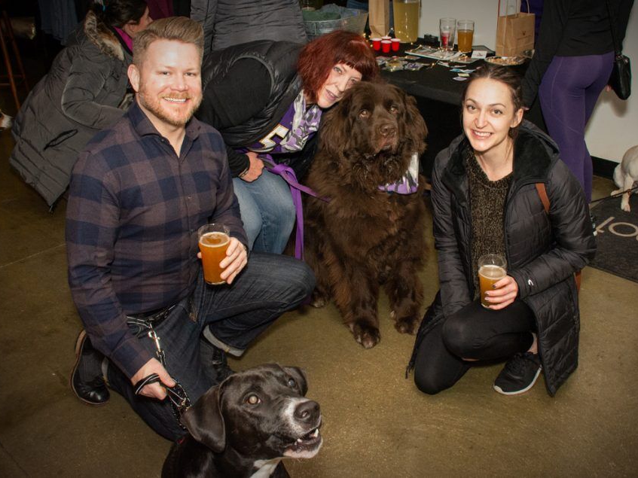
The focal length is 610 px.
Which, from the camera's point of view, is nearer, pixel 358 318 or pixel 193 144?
pixel 193 144

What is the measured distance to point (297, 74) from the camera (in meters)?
2.77

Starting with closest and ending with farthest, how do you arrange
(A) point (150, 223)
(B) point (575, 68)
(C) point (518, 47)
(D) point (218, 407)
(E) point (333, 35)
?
(D) point (218, 407) < (A) point (150, 223) < (E) point (333, 35) < (B) point (575, 68) < (C) point (518, 47)

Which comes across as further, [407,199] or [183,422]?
[407,199]

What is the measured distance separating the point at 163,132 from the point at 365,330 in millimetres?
1359

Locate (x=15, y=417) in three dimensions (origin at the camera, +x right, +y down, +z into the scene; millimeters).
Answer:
(-1221, 718, 2487)

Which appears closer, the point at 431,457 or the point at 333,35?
the point at 431,457

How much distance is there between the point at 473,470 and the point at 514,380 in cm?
50

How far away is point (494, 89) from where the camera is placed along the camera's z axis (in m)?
2.20

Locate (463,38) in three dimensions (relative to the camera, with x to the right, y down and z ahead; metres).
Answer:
(1.04, -1.44, 4.38)

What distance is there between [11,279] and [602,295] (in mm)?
3171

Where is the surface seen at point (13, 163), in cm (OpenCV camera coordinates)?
(-186, -46, 377)

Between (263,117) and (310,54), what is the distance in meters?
0.35

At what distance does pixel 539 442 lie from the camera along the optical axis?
7.55ft

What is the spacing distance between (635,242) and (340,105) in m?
2.09

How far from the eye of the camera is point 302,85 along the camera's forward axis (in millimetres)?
2771

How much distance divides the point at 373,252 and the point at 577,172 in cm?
141

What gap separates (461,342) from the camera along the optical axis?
2.34 meters

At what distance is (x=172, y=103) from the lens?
2024 millimetres

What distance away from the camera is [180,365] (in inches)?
86.5

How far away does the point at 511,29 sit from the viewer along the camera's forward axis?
3.95m

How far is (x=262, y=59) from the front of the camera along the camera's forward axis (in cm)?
268

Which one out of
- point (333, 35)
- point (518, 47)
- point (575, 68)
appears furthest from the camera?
point (518, 47)
